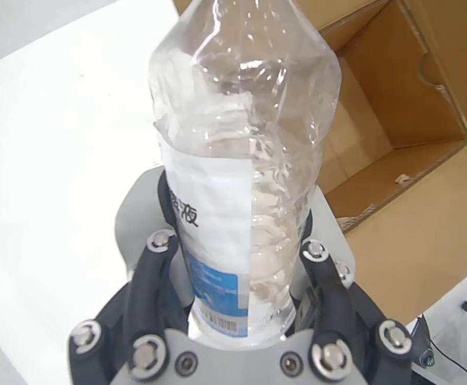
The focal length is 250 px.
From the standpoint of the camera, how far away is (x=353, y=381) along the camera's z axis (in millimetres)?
55

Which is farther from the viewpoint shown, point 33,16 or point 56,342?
point 33,16

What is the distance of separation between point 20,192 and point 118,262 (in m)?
0.20

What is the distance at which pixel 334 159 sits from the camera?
0.47 m

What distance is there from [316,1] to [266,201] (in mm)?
303

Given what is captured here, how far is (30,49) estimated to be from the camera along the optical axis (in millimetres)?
396

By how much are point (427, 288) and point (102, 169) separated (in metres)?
0.50

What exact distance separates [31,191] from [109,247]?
0.515ft

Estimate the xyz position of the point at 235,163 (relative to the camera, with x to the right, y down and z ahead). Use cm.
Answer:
(0.1, -0.8, 7.2)

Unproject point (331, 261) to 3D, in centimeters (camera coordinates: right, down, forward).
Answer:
(3.5, 2.4, 8.6)

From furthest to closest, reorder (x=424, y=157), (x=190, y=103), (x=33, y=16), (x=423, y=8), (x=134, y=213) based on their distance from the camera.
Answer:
(x=33, y=16) > (x=424, y=157) > (x=423, y=8) > (x=134, y=213) > (x=190, y=103)

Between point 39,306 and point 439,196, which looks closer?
point 439,196

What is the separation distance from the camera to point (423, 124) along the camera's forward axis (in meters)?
0.38

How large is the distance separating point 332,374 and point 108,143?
0.46 meters

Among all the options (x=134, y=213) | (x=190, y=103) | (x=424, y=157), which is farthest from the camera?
(x=424, y=157)

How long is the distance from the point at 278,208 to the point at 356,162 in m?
0.46

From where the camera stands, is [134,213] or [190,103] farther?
[134,213]

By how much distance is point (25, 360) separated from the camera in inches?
16.67

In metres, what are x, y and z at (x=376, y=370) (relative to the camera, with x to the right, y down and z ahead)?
(0.038, 0.047, 0.062)

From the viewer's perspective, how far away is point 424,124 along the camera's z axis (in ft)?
1.26

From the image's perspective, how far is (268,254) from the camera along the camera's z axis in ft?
0.30

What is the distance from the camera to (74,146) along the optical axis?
41.8 centimetres

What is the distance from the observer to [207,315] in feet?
0.37
